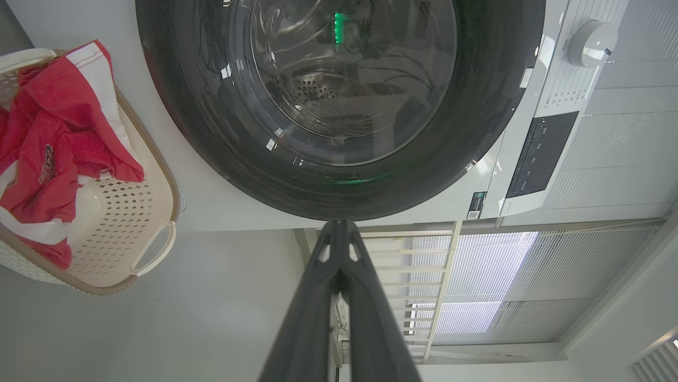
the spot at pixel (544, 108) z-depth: 36.3cm
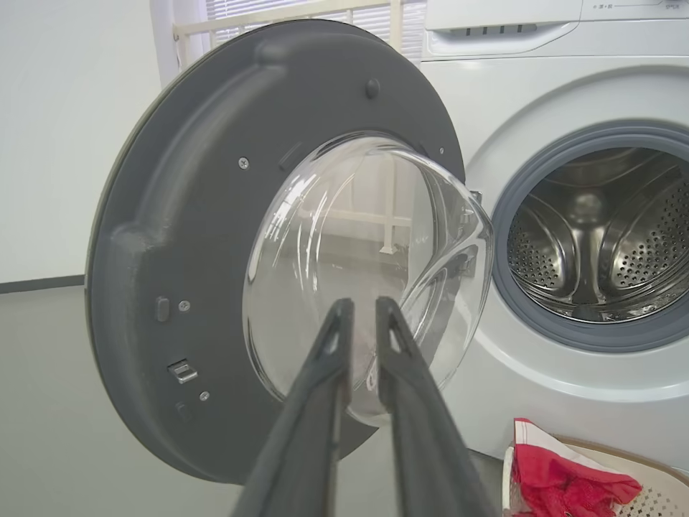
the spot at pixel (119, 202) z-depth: 19.7cm
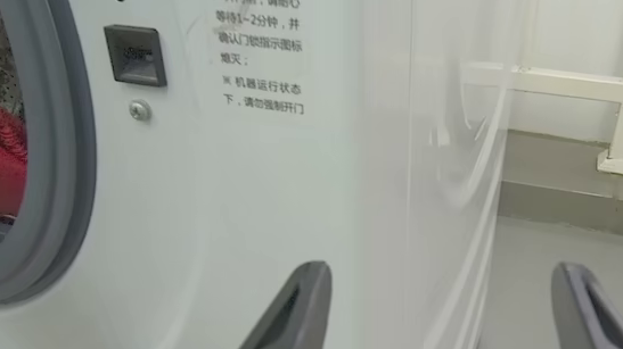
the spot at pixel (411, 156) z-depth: 22.2cm
